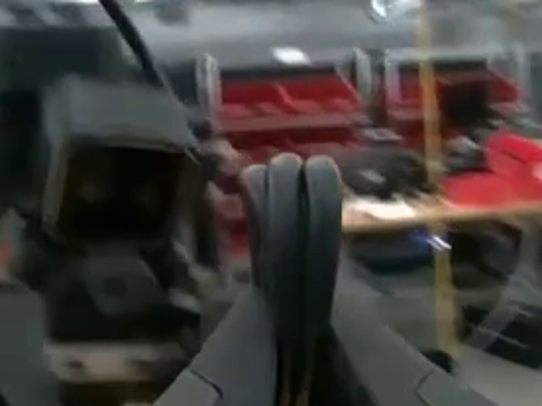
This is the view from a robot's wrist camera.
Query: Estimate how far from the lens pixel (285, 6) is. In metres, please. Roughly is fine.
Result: Estimated at 5.0 m.
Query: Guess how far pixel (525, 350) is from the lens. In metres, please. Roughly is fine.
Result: Pixel (525, 350) sits about 3.1 m away.
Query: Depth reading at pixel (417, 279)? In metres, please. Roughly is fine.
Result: Roughly 3.5 m.
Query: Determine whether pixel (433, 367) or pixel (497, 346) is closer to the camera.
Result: It's pixel (433, 367).
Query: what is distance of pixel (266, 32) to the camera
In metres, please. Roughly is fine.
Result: Close to 5.0 m.
